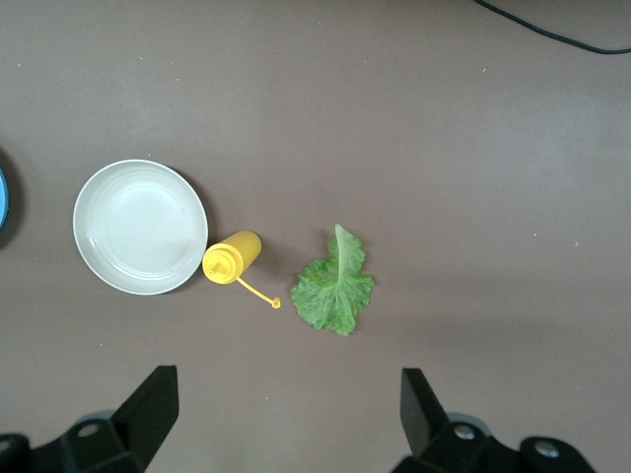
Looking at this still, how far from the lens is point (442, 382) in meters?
0.60

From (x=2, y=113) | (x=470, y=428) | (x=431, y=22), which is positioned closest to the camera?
(x=470, y=428)

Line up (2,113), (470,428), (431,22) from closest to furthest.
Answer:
(470,428)
(431,22)
(2,113)

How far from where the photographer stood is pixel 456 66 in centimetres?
52.8

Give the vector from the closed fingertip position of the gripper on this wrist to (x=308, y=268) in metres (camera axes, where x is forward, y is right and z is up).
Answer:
(0.411, -0.004, 0.014)

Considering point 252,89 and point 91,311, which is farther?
point 91,311

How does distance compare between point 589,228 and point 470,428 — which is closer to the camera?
point 470,428

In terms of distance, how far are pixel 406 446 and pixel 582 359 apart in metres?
0.31

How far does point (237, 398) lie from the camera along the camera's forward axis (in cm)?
61.5

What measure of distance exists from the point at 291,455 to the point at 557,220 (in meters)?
0.56

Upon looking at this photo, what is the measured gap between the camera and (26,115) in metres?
0.56

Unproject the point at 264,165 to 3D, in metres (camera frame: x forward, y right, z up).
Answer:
(0.557, -0.078, 0.107)

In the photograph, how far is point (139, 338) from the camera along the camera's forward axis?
604mm

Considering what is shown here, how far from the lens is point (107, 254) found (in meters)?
0.58

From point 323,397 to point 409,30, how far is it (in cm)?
56.3

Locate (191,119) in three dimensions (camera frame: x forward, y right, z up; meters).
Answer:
(0.550, -0.183, 0.171)

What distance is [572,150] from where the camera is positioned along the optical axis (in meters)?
0.54

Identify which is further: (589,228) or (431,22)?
(589,228)

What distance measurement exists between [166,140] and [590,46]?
609 millimetres

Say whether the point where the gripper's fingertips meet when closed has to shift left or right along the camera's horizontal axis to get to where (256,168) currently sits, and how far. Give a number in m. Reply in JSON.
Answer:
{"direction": "left", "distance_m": 0.079}

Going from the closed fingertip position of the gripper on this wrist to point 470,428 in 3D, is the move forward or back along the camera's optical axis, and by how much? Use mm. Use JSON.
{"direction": "back", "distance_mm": 59}

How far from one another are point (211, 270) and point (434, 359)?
37.9 centimetres

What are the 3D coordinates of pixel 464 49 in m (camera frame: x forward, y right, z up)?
(0.525, 0.204, 0.262)

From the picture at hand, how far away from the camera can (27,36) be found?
53.8 cm

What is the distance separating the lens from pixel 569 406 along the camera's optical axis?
601 mm

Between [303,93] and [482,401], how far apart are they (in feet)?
1.80

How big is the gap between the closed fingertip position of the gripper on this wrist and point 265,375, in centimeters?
47.8
